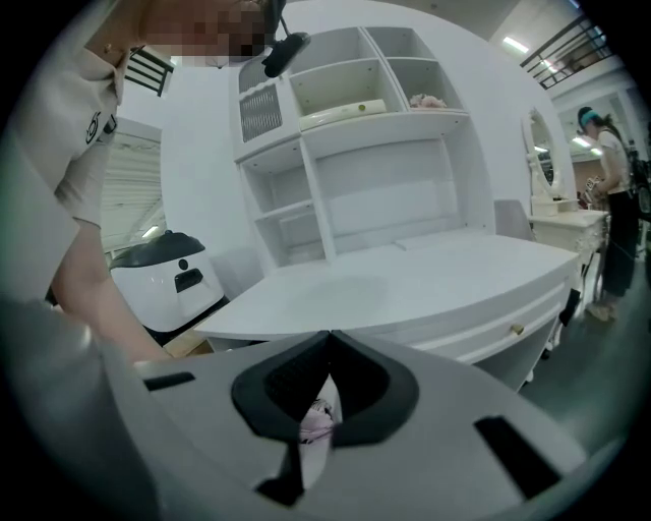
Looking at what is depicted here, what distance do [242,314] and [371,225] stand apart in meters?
0.649

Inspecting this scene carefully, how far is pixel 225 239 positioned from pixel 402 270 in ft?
3.308

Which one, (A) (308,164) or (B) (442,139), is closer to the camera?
(A) (308,164)

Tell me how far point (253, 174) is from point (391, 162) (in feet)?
2.076

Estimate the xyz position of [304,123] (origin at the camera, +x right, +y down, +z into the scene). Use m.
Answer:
(-0.081, -0.480, 0.438)

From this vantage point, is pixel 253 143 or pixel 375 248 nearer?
pixel 253 143

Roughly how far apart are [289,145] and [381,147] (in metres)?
0.442

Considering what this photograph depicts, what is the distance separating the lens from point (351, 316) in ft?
0.836

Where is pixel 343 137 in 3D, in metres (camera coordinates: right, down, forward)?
(0.063, -0.485, 0.520)

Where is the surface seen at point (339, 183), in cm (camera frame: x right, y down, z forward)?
(5.7, -36.5, 70.0)

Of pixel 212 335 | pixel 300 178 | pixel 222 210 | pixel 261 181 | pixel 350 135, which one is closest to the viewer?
pixel 212 335

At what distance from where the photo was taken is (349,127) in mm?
449

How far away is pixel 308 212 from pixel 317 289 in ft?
1.560

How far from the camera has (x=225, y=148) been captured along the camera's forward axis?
2.391 feet

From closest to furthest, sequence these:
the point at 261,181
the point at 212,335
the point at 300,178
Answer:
the point at 212,335 → the point at 261,181 → the point at 300,178

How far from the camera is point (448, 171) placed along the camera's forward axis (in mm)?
588

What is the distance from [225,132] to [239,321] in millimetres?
1116

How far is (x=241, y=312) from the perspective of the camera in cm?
33.8

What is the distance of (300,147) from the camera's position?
46.6cm

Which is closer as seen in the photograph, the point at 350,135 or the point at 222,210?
the point at 350,135

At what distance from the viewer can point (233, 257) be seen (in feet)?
2.984

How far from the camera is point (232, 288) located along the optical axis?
974mm

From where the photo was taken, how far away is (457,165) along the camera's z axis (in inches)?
20.85
